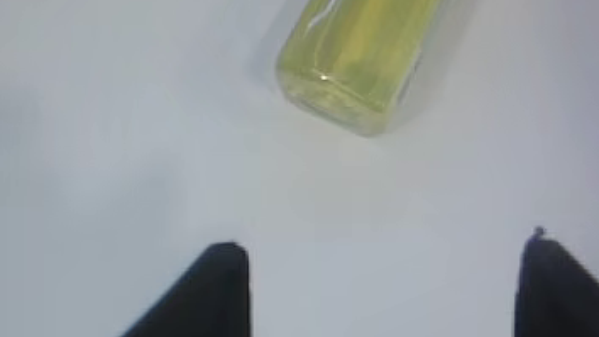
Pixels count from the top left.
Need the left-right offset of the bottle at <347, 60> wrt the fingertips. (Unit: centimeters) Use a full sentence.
Measured sideways from the fingers, the position of the bottle at <347, 60> is 1.4 centimeters to the left.
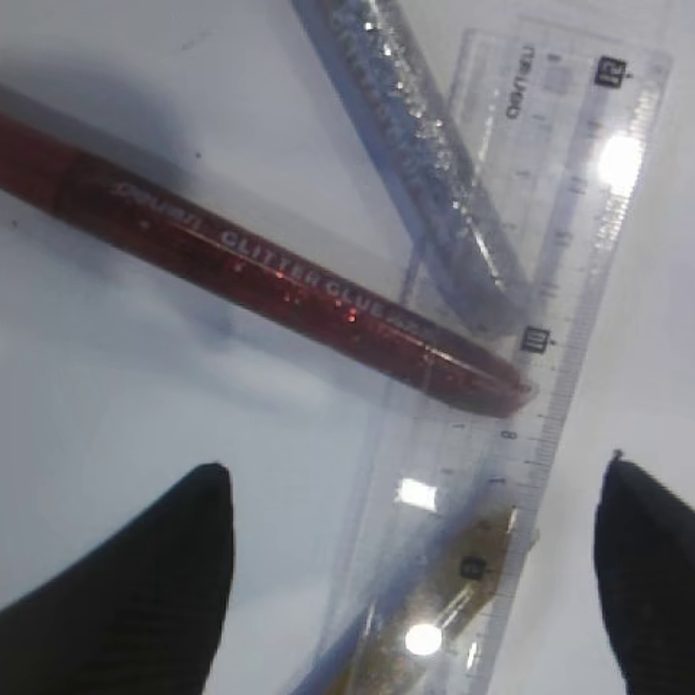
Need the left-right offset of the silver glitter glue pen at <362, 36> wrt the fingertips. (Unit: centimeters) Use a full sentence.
Measured sideways from the fingers, the position of the silver glitter glue pen at <362, 36> is 1.0 centimeters to the left.
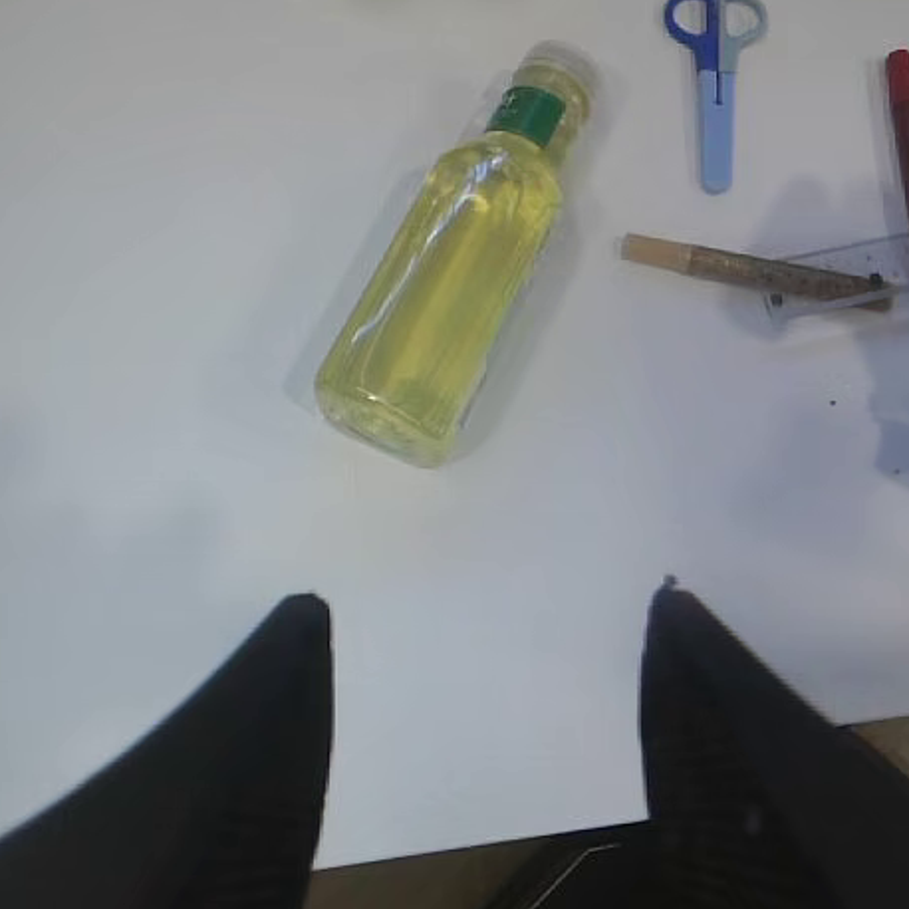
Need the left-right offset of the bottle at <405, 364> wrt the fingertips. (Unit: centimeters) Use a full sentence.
Measured sideways from the fingers, the position of the bottle at <405, 364> is 3.0 centimeters to the left.
